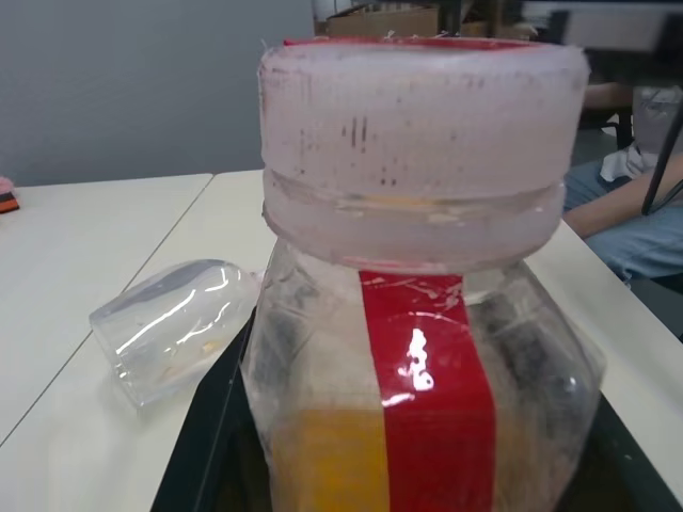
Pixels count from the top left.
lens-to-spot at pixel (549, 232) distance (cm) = 7
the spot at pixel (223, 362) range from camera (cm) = 7
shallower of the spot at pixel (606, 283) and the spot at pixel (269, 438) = spot at pixel (269, 438)
